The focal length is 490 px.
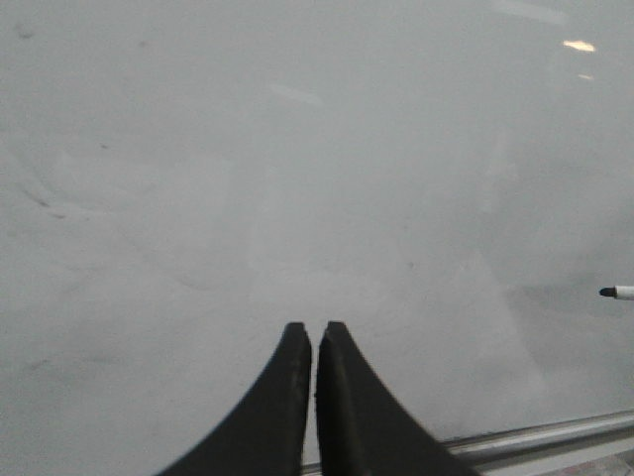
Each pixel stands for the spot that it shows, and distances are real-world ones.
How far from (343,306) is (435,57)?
11.2 cm

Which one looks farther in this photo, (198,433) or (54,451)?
(198,433)

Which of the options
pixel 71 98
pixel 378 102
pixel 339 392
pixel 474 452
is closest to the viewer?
pixel 339 392

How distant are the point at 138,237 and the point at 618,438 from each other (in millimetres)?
535

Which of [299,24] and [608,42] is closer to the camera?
[299,24]

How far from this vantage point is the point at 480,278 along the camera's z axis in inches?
10.02

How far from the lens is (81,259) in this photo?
162 millimetres

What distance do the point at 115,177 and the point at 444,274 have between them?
158mm

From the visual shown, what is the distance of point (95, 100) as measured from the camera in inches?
5.66

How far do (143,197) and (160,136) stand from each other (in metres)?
0.022

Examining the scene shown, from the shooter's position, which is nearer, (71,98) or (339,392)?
(339,392)

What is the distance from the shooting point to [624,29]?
0.733 ft

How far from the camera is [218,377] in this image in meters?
0.208

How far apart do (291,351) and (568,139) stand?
201mm

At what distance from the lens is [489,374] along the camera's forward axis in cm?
29.9

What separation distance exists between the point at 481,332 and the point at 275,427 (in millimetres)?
229

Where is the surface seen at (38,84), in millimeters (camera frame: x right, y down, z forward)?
(-77, -37, 136)

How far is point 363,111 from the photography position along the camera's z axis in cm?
18.3

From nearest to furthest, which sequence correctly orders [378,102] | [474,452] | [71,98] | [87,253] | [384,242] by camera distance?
[71,98] → [87,253] → [378,102] → [384,242] → [474,452]

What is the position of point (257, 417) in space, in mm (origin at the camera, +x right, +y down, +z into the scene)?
(-9, 30, 74)

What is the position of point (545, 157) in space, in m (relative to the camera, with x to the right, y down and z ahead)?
(0.109, -0.029, 0.236)

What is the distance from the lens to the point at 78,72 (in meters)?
0.139

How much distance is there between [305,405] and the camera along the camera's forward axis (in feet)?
0.263
